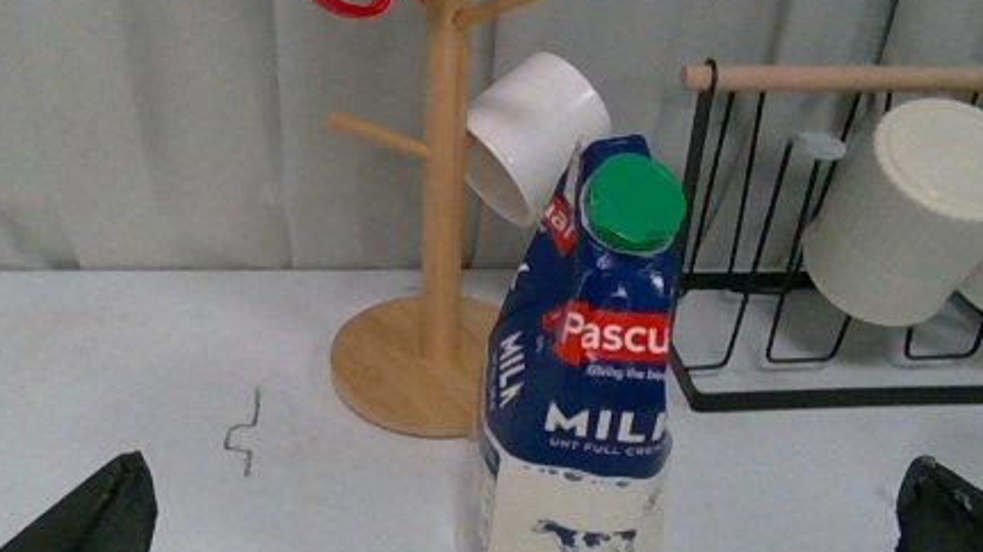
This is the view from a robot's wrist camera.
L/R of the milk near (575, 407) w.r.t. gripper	right
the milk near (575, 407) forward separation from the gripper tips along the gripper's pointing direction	146mm
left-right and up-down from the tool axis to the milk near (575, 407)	right 38mm, down 108mm
